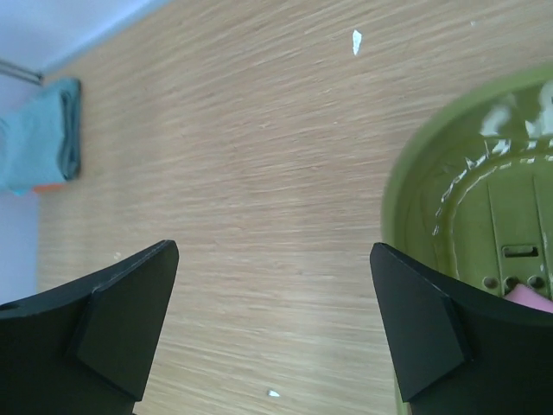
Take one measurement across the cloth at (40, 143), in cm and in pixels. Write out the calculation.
Physical span ≈ 20.2 cm
Edge pixels: (40, 92), (40, 185)
Span in pixels = 185 - 92 = 93 px
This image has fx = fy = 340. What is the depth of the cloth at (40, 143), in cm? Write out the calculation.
Distance = focal length × physical span / span in pixels = 340 × 20.2 / 93 = 73.8 cm
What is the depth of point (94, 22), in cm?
68.0
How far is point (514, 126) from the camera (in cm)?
20.9
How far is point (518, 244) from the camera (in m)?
0.274
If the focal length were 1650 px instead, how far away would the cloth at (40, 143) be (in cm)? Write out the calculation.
Distance = focal length × physical span / span in pixels = 1650 × 20.2 / 93 = 358.4 cm
